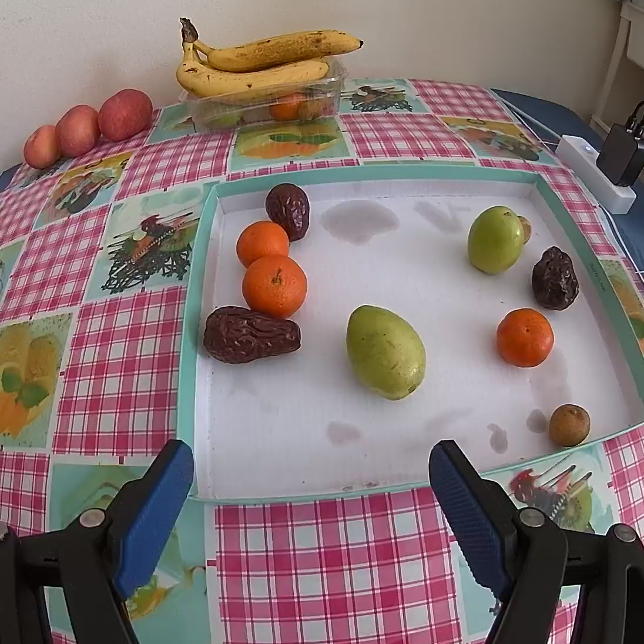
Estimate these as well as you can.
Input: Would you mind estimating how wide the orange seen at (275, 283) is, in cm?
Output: 3.8
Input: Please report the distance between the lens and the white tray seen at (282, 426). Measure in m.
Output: 0.197
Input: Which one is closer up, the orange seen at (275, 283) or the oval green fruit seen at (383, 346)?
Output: oval green fruit
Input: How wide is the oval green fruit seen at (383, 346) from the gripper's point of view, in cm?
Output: 4.7
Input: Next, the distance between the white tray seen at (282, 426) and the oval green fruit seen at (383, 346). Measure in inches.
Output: 2.8
